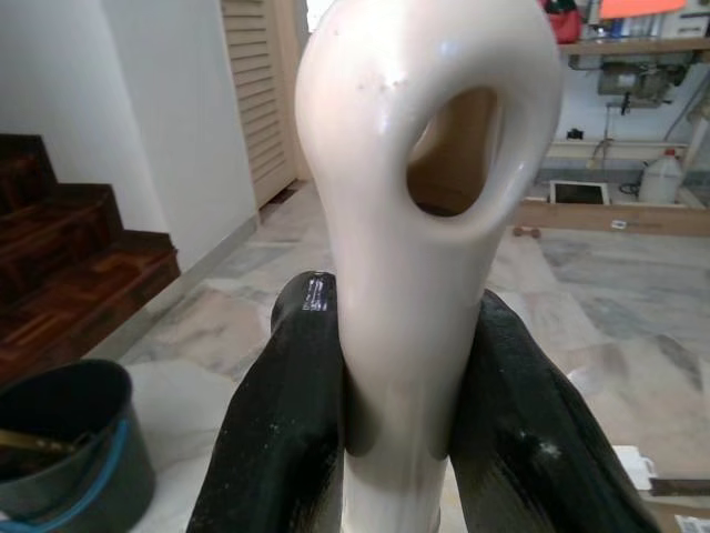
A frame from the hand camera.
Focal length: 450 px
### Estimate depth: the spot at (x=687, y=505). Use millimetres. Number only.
821

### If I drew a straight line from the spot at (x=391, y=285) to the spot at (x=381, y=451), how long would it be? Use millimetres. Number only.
33

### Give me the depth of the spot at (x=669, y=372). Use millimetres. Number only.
1086

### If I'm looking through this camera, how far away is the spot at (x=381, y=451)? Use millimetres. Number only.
75

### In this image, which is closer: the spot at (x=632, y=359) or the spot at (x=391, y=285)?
spot at (x=391, y=285)

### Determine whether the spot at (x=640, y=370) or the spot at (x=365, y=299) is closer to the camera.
spot at (x=365, y=299)

